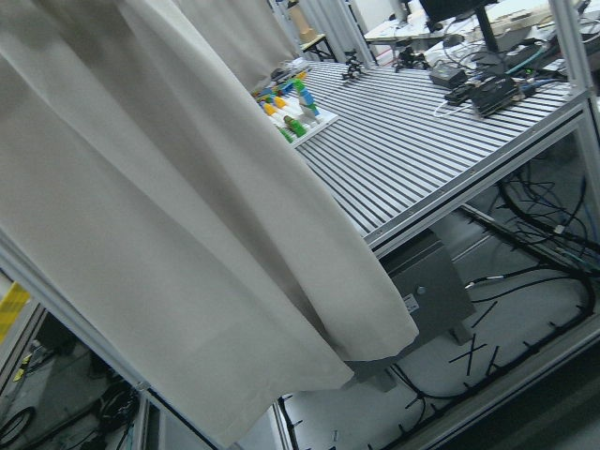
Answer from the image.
Input: ok so pixel 559,50 and pixel 464,49, which one is further away from the camera in this shot
Reply in plain English.
Output: Pixel 464,49.
Input: Work out how far pixel 365,321 is from the camera's viewpoint. Reply in plain English.
Output: About 90.6 centimeters from the camera.
Input: Which sits closer to the camera, pixel 186,52 or pixel 417,226, in this frame? Reply in plain English.
Output: Pretty sure it's pixel 186,52.
Input: How much distance separates the camera from pixel 330,164? Reply in plain English.
Output: The camera is 133.5 centimeters from pixel 330,164.
Input: How far is pixel 330,164 away from pixel 186,52? Reply in plain English.
Output: They're about 73.1 centimeters apart.
Input: Pixel 365,321 is how far from pixel 417,226? Reply in plain English.
Output: Around 23.3 centimeters.
